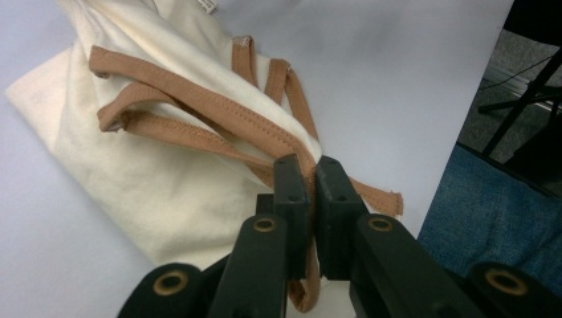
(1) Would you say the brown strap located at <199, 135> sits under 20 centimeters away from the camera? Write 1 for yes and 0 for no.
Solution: 1
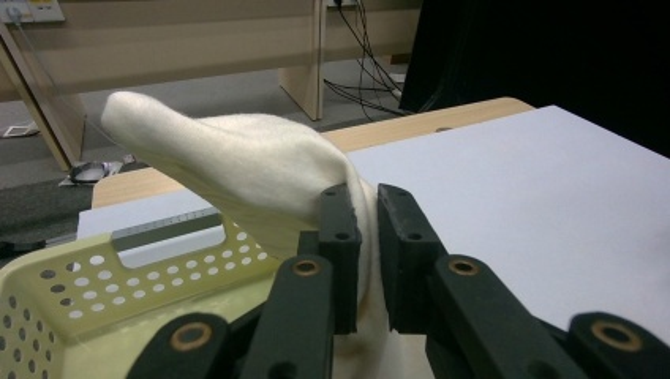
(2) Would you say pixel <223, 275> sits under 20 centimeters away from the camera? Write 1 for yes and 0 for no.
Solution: 0
